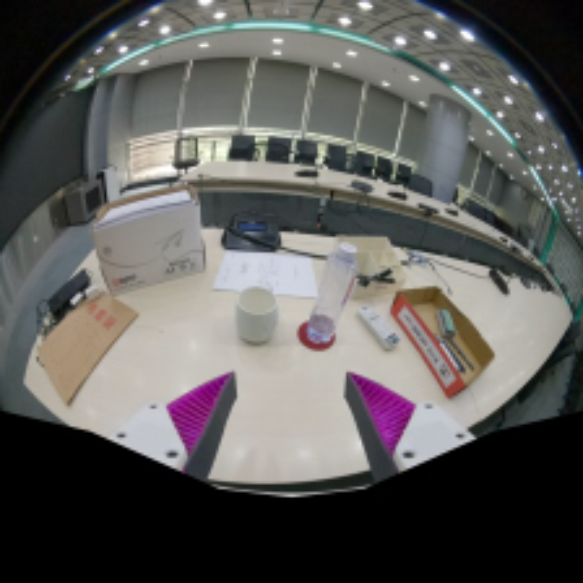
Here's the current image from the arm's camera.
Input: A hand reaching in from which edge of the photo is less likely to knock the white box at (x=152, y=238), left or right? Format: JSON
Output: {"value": "right"}
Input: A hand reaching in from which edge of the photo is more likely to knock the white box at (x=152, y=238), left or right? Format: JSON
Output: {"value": "left"}
